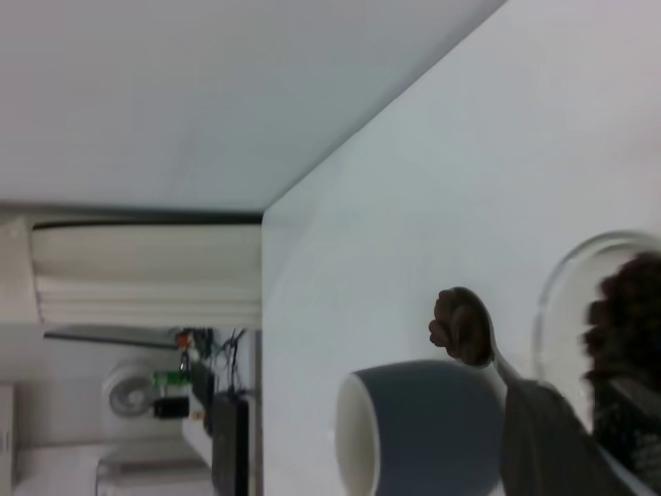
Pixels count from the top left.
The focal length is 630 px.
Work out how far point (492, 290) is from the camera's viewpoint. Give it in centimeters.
~40.5 centimeters
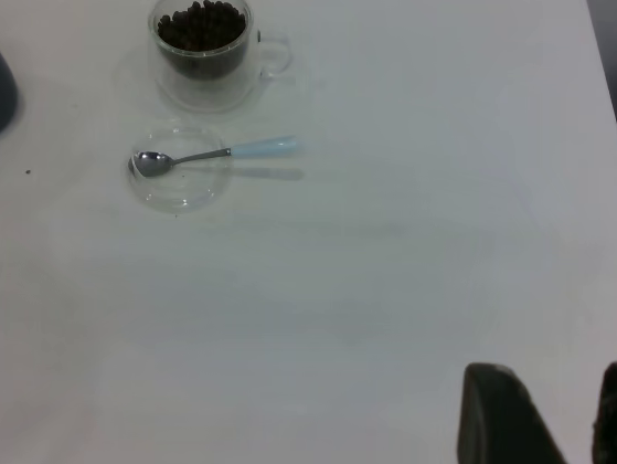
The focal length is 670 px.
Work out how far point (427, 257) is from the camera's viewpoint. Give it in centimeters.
~54.2 centimeters
